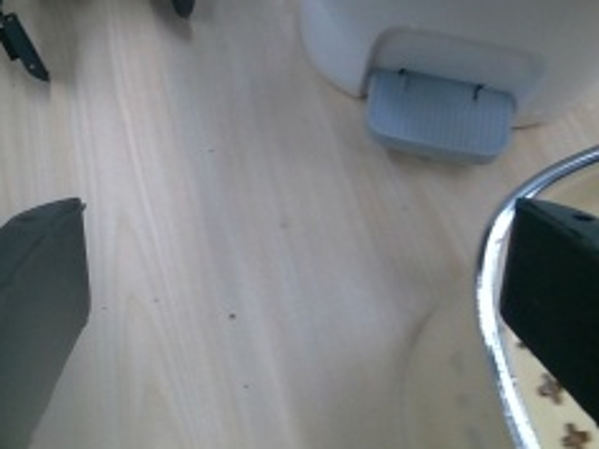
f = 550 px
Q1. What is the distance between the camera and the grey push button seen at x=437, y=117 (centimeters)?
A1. Roughly 26.2 cm from the viewpoint.

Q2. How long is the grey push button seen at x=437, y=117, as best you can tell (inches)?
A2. About 2.6 in.

